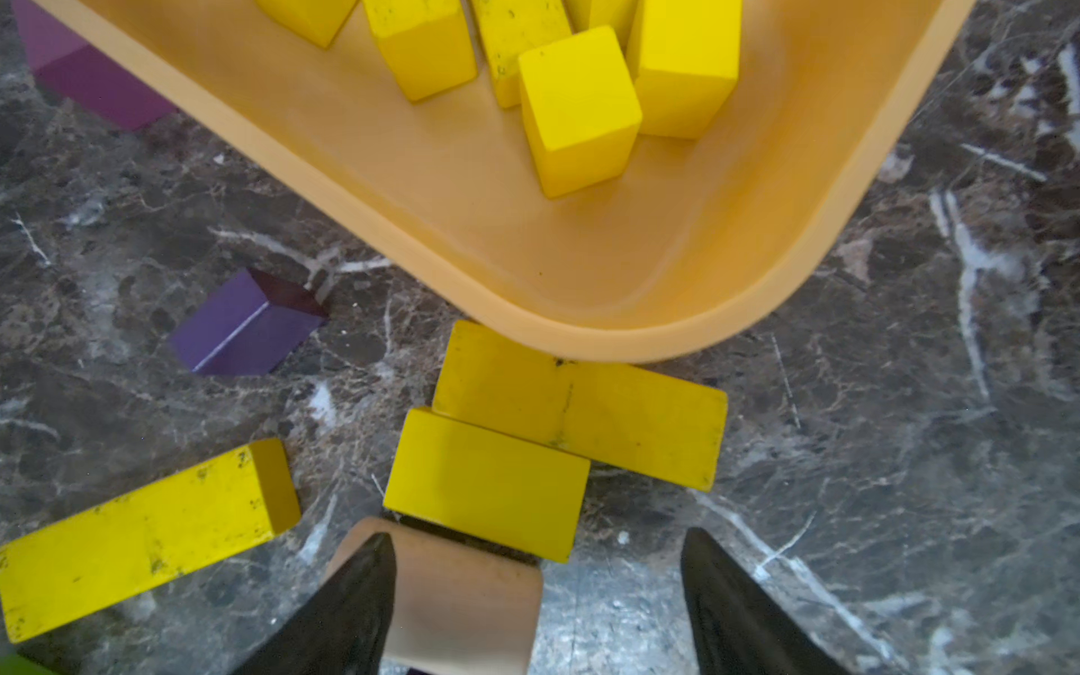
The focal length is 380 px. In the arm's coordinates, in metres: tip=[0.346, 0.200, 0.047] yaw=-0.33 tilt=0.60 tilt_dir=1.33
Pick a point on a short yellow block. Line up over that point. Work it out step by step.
Short yellow block: pixel (485, 485)
Where the gripper would land: (543, 520)
Error right in the picture ~ -0.018 m
Error up in the picture ~ 0.010 m
Picture right, in the arm's axes = (cos(yaw), sin(yaw)) = (cos(-0.33), sin(-0.33)) = (0.946, -0.324)
Picture up, in the arm's axes = (-sin(yaw), cos(yaw)) = (0.324, 0.946)
Move = error right * picture right + error up * picture up = -0.018 * (0.946, -0.324) + 0.010 * (0.324, 0.946) = (-0.014, 0.015) m
New position = tip + move = (0.346, 0.200) + (-0.014, 0.015) = (0.332, 0.215) m
Distance to move = sqrt((-0.014)**2 + 0.015**2) = 0.021 m
Lined up to begin with (within 0.02 m)? 0.021 >= 0.02, so no
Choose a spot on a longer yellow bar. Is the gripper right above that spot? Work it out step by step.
Longer yellow bar: pixel (637, 427)
Where the gripper would land: (543, 520)
Error right in the picture ~ 0.029 m
Error up in the picture ~ 0.027 m
Picture right, in the arm's axes = (cos(yaw), sin(yaw)) = (cos(-0.33), sin(-0.33)) = (0.946, -0.324)
Picture up, in the arm's axes = (-sin(yaw), cos(yaw)) = (0.324, 0.946)
Move = error right * picture right + error up * picture up = 0.029 * (0.946, -0.324) + 0.027 * (0.324, 0.946) = (0.036, 0.016) m
New position = tip + move = (0.346, 0.200) + (0.036, 0.016) = (0.382, 0.216) m
Distance to move = sqrt(0.036**2 + 0.016**2) = 0.039 m
Lined up (within 0.02 m)? 0.039 >= 0.02, so no
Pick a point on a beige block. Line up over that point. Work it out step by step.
Beige block: pixel (462, 596)
Where the gripper would land: (543, 520)
Error right in the picture ~ -0.021 m
Error up in the picture ~ -0.015 m
Picture right, in the arm's axes = (cos(yaw), sin(yaw)) = (cos(-0.33), sin(-0.33)) = (0.946, -0.324)
Picture up, in the arm's axes = (-sin(yaw), cos(yaw)) = (0.324, 0.946)
Move = error right * picture right + error up * picture up = -0.021 * (0.946, -0.324) + (-0.015) * (0.324, 0.946) = (-0.025, -0.007) m
New position = tip + move = (0.346, 0.200) + (-0.025, -0.007) = (0.321, 0.193) m
Distance to move = sqrt((-0.025)**2 + (-0.007)**2) = 0.026 m
Lined up to begin with (within 0.02 m)? 0.026 >= 0.02, so no
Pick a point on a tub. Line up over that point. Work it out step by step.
Tub: pixel (585, 342)
Where the gripper would land: (543, 520)
Error right in the picture ~ 0.011 m
Error up in the picture ~ 0.046 m
Picture right, in the arm's axes = (cos(yaw), sin(yaw)) = (cos(-0.33), sin(-0.33)) = (0.946, -0.324)
Picture up, in the arm's axes = (-sin(yaw), cos(yaw)) = (0.324, 0.946)
Move = error right * picture right + error up * picture up = 0.011 * (0.946, -0.324) + 0.046 * (0.324, 0.946) = (0.025, 0.040) m
New position = tip + move = (0.346, 0.200) + (0.025, 0.040) = (0.371, 0.240) m
Distance to move = sqrt(0.025**2 + 0.040**2) = 0.047 m
Lined up to begin with (within 0.02 m)? 0.047 >= 0.02, so no
